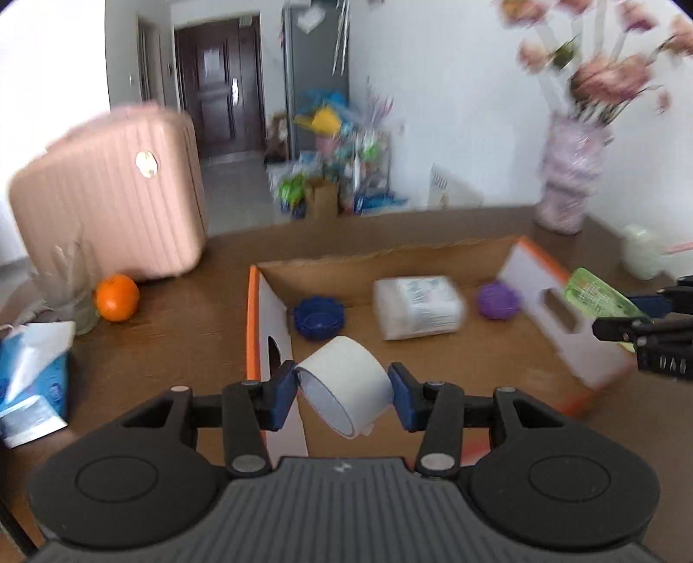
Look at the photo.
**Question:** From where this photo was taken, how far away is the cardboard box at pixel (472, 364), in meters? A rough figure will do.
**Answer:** Maybe 0.29 meters.

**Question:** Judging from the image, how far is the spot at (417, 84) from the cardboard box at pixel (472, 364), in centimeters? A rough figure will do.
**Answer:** It's about 161 centimeters.

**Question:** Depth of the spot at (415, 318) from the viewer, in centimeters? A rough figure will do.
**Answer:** The spot at (415, 318) sits about 30 centimeters away.

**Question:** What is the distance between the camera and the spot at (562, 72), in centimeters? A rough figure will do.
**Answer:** I'd estimate 36 centimeters.

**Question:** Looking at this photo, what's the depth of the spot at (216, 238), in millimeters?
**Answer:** 510 millimeters from the camera.

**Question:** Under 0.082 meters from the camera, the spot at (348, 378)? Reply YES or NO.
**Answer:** NO

